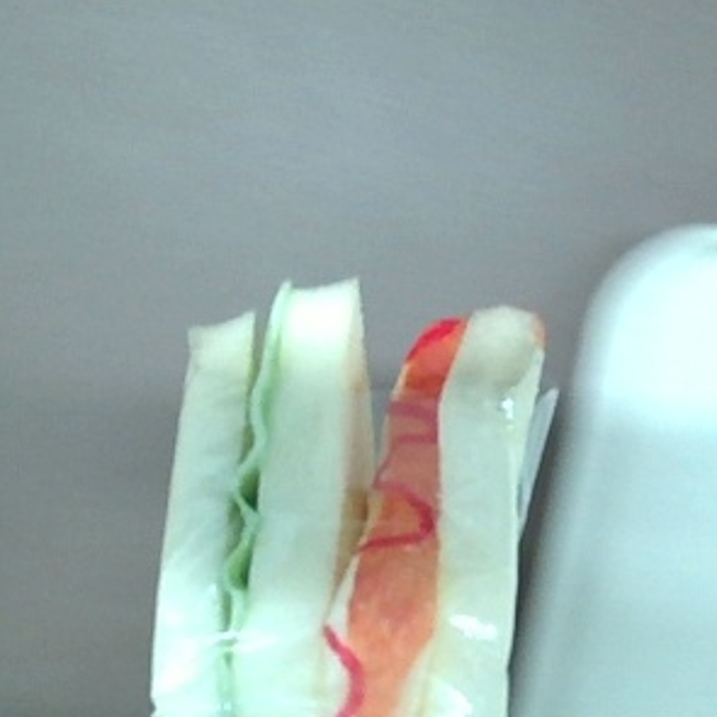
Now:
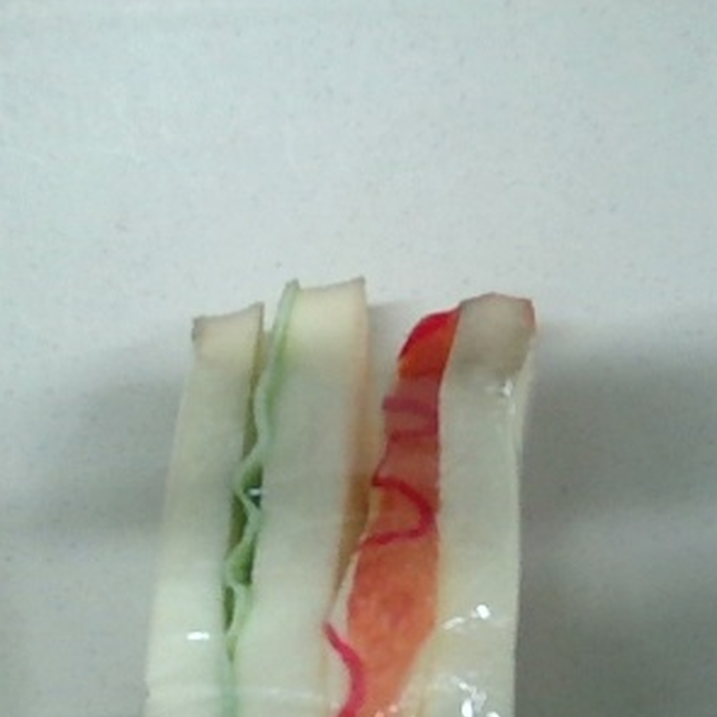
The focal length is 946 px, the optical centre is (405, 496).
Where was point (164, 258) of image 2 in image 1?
out of view
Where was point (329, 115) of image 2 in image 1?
out of view
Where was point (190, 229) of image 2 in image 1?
out of view
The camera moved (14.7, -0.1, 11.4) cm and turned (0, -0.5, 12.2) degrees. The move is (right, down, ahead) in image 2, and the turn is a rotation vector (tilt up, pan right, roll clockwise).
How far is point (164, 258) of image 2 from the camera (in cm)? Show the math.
Same point in image 1: out of view, so can't triangulate
Depth: about 17.0 cm
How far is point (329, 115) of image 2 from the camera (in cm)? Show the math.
Same point in image 1: out of view, so can't triangulate
Depth: about 16.6 cm
